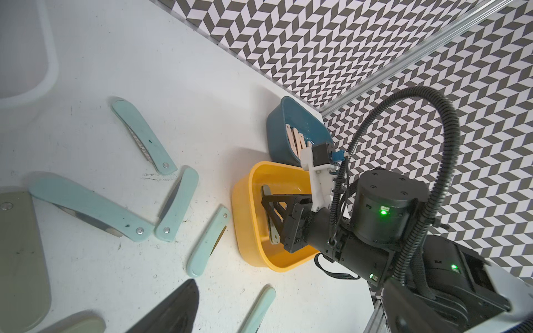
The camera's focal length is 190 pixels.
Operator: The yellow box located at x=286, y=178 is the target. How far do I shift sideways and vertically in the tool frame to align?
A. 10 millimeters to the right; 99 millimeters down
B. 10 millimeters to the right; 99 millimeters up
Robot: A. 10 millimeters to the right; 99 millimeters down
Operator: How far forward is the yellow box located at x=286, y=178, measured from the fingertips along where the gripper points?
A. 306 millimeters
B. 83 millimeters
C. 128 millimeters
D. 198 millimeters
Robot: A. 306 millimeters
